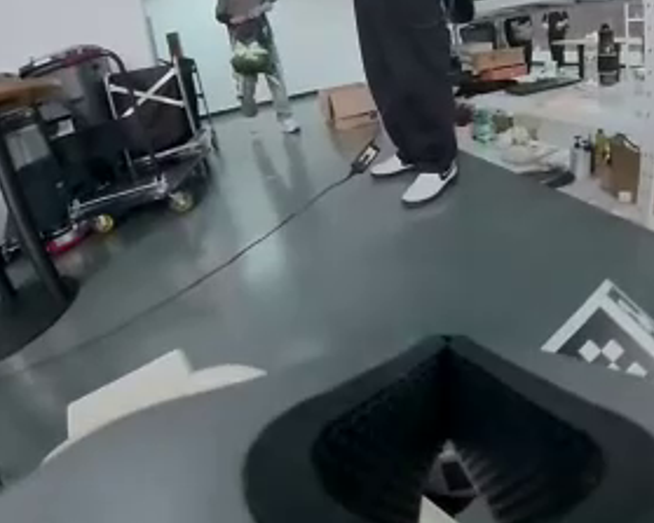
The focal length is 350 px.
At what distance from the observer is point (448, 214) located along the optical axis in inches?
45.08

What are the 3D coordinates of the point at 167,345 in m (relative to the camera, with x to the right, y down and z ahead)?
(-0.417, 0.227, 0.975)

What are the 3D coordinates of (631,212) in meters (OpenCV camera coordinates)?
(0.937, -0.104, 0.839)

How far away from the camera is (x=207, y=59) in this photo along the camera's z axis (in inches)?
183.84

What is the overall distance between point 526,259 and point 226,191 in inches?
63.10

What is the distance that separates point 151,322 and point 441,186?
1.065 m

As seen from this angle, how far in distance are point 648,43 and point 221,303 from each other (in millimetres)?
1373

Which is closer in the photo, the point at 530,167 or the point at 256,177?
the point at 530,167

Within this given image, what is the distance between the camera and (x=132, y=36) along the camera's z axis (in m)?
2.586

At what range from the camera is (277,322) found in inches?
37.24

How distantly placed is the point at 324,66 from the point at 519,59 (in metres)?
4.078

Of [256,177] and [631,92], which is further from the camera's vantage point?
[256,177]

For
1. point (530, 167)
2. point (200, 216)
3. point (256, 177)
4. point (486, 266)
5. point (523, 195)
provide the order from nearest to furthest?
point (486, 266), point (523, 195), point (530, 167), point (200, 216), point (256, 177)

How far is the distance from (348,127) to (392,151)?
0.858m

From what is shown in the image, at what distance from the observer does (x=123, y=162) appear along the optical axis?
2.380 meters

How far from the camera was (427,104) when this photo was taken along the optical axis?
1.099 metres

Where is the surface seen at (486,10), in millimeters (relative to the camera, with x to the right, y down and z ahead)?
(583, -980, 1056)

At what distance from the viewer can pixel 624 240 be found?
737mm

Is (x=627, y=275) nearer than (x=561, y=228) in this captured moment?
Yes

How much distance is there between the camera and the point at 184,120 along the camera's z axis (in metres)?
2.295

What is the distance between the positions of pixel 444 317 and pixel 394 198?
0.701 m

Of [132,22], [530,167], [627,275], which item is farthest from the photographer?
[132,22]

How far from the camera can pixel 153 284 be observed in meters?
1.270
